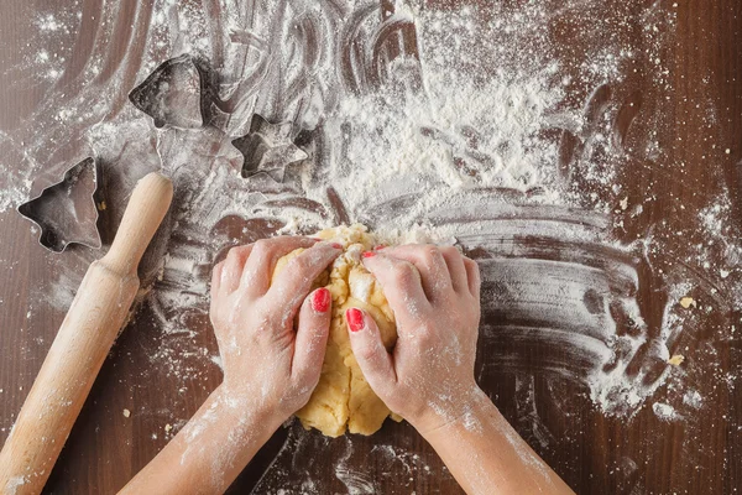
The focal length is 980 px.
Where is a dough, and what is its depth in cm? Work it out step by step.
Location: (340, 363)
Endpoints: (340, 434), (350, 227)
Size in pixels = sqrt((350 - 340)^2 + (434 - 227)^2) = 207 px
Actual size: about 15.8 cm
Depth = focal length * actual size / size in pixels = 980 * 15.8 / 207 = 74.8 cm
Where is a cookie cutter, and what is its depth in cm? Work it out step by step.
Location: (178, 93)
Endpoints: (129, 98), (214, 90)
Size in pixels = sqrt((214 - 129)^2 + (98 - 90)^2) = 85 px
Actual size: about 7.1 cm
Depth = focal length * actual size / size in pixels = 980 * 7.1 / 85 = 81.9 cm
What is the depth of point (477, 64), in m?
0.803
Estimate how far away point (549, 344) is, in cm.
78.9
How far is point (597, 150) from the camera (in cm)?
79.9
